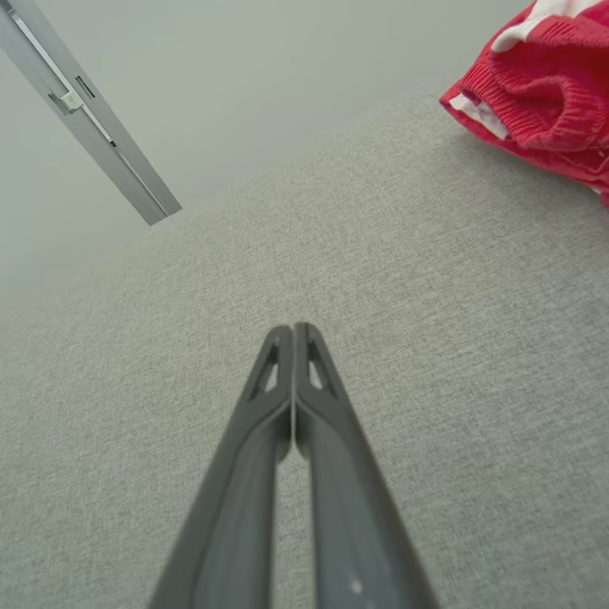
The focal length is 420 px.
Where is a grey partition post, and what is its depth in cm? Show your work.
Position in the image: (68, 94)
Endpoints: (58, 115), (95, 85)
Size in pixels = √((95 - 58)² + (115 - 85)²) = 48 px
True size ≈ 7.7 cm
Distance from the camera = focal length · true size / size in pixels = 420 · 7.7 / 48 = 67.4 cm
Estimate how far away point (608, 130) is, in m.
0.163
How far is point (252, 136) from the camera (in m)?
0.709
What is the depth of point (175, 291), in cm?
29.9
